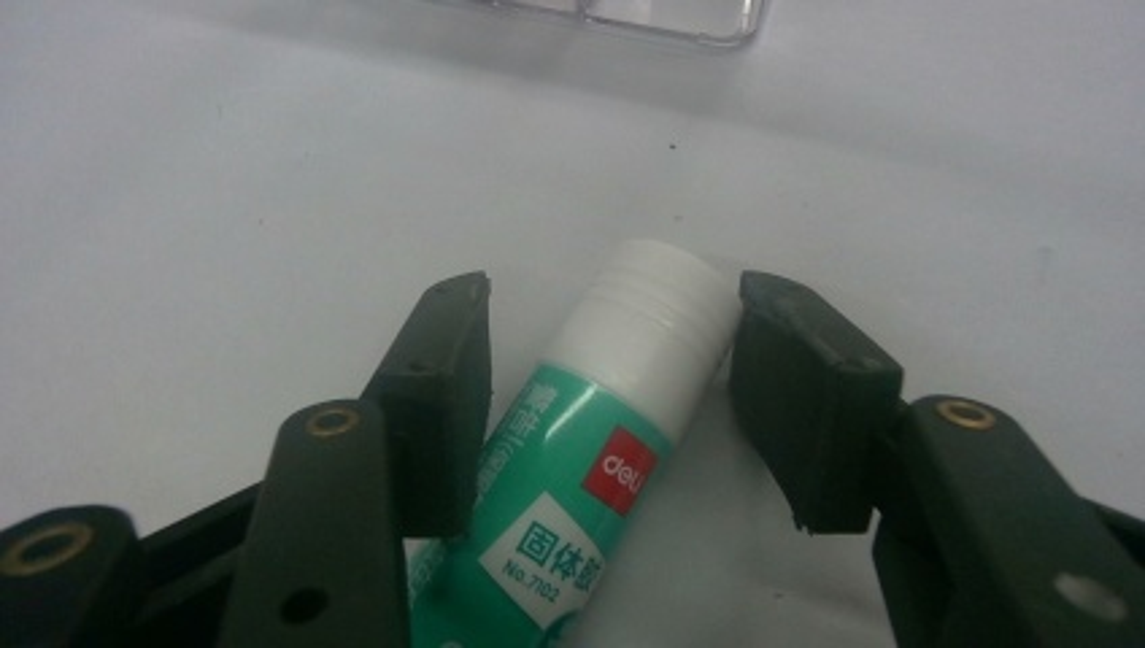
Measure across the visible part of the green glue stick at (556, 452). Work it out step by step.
Real size: about 2.2 cm
Edges: (502, 419), (635, 501)
Apparent size = sqrt((635 - 502)^2 + (501 - 419)^2) = 156 px
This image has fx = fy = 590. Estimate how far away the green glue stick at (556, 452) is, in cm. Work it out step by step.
Distance = focal length * real size / apparent size = 590 * 2.2 / 156 = 8.3 cm
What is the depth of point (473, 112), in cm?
14.0
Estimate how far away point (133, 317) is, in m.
0.126
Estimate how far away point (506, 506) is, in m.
0.075
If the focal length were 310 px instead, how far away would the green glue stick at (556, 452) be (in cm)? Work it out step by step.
Distance = focal length * real size / apparent size = 310 * 2.2 / 156 = 4.4 cm
